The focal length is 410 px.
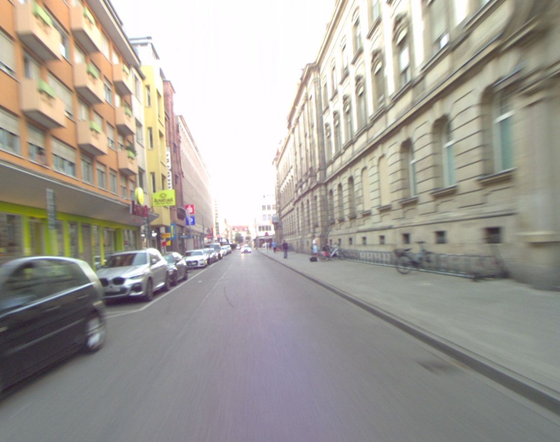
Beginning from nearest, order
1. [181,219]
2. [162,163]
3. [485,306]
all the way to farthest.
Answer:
[485,306]
[162,163]
[181,219]

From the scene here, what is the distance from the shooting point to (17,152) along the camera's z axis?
14.1 metres

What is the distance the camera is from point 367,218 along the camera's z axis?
1044 inches

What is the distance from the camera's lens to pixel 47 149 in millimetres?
16160

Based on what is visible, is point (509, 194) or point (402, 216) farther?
point (402, 216)

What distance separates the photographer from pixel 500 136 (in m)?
13.8

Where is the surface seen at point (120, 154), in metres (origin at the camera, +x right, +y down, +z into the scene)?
(-10.13, -4.14, 25.53)

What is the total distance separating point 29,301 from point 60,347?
1.16 meters

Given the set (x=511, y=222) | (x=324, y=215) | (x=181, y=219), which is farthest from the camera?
(x=181, y=219)

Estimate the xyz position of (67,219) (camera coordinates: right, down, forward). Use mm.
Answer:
(-9459, -74, 17575)

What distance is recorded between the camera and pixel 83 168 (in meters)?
20.3

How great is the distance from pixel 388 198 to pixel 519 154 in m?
11.7

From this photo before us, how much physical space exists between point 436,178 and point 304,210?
105 ft

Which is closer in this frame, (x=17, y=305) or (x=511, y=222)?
(x=17, y=305)

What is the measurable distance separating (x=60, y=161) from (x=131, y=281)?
926 centimetres

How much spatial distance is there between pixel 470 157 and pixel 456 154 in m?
0.86

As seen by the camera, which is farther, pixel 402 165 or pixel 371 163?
pixel 371 163

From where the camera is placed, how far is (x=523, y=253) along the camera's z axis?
427 inches

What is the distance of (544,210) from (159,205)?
24381 mm

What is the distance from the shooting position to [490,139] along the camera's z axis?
45.4 ft

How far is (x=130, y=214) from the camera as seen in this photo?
2353 centimetres

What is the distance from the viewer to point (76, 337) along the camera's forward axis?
5.52 metres

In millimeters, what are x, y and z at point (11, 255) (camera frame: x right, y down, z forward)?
(-11675, 1491, 16878)
